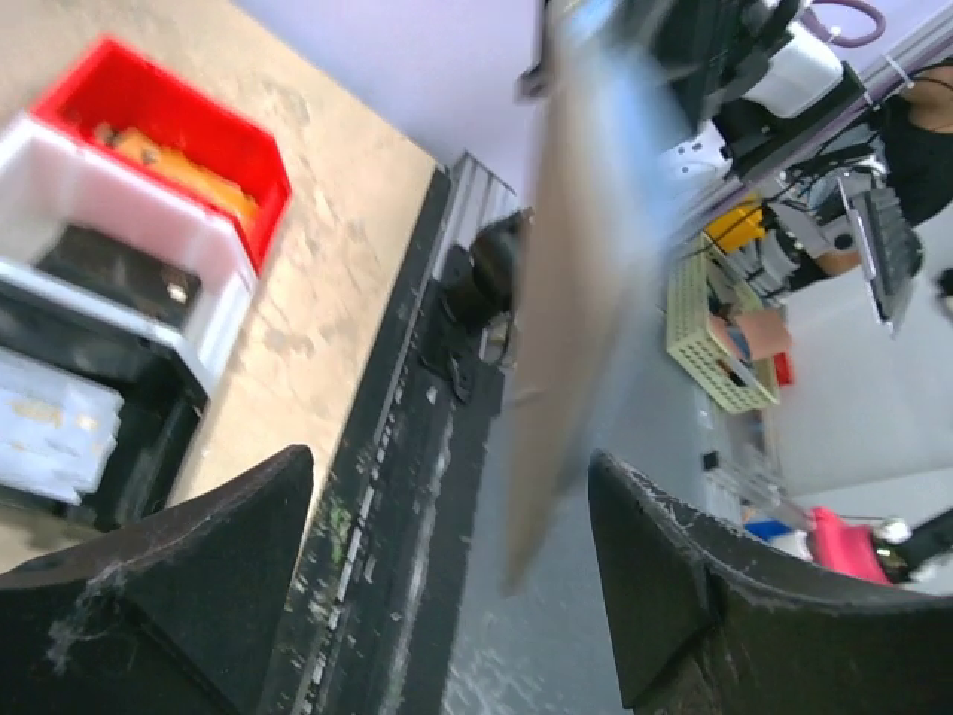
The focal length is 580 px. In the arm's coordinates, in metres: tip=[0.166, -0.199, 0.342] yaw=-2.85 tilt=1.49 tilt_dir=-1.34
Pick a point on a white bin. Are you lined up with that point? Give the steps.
White bin: at (57, 182)
Where the gripper would land if lowered straight down: (158, 653)
Offset right in the picture ≈ -0.167 m
Offset up in the picture ≈ 0.277 m
Picture right, in the arm's axes = (cos(yaw), sin(yaw)) = (cos(-2.85), sin(-2.85)) = (-0.958, -0.287)
Picture up, in the arm's axes = (-sin(yaw), cos(yaw)) = (0.287, -0.958)
Move = offset right × picture right + offset up × picture up = -0.167 × (-0.958, -0.287) + 0.277 × (0.287, -0.958) = (0.239, -0.217) m
Target = tip + move = (0.166, -0.199) + (0.239, -0.217) = (0.405, -0.416) m
Length of the move = √(0.239² + (-0.217)²) = 0.323 m
Lined up (within 0.02 m)? 0.323 ≥ 0.02, so no
